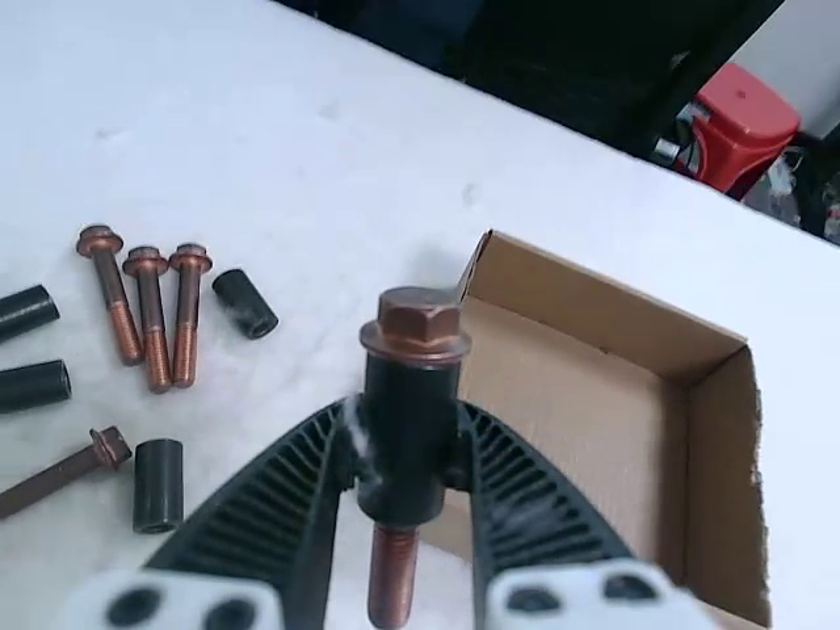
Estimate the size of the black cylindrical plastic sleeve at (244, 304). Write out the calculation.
True size ≈ 4.2 cm
Opposite edges: (222, 273), (265, 334)
Size in pixels = √((265 − 222)² + (334 − 273)²) = 75 px
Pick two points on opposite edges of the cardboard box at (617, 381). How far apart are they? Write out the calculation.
True size ≈ 19.9 cm
Opposite edges: (475, 253), (762, 512)
Size in pixels = √((762 − 475)² + (512 − 253)²) = 387 px
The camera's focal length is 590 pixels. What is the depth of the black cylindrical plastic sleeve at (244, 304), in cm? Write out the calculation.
Depth = focal length × true size ÷ size in pixels = 590 × 4.2 ÷ 75 = 33.0 cm
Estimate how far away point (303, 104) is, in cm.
42.8
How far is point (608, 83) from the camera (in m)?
0.808
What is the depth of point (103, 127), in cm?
36.1
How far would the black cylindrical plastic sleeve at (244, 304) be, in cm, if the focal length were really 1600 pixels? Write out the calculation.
Depth = focal length × true size ÷ size in pixels = 1600 × 4.2 ÷ 75 = 89.6 cm
